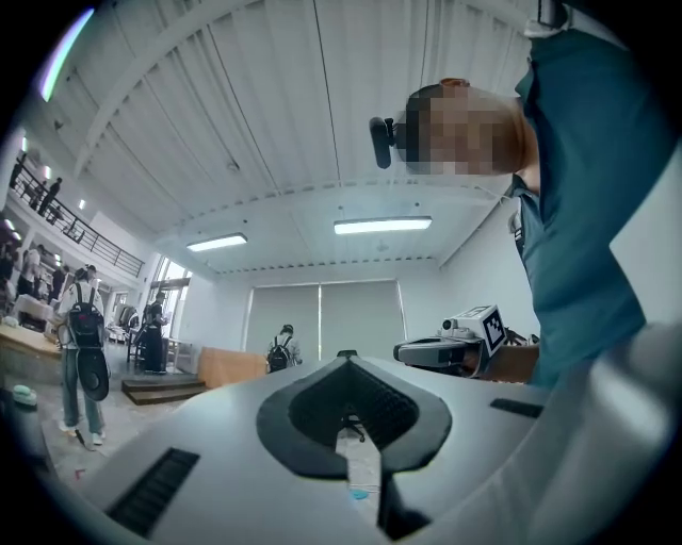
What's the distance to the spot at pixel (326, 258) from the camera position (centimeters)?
328.0cm
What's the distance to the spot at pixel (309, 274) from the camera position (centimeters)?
358.3cm
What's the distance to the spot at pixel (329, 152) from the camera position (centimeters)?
131.8cm
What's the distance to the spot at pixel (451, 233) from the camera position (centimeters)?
249.4cm
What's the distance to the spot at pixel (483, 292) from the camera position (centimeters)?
211.2cm
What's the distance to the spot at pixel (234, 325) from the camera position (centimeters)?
324.6cm
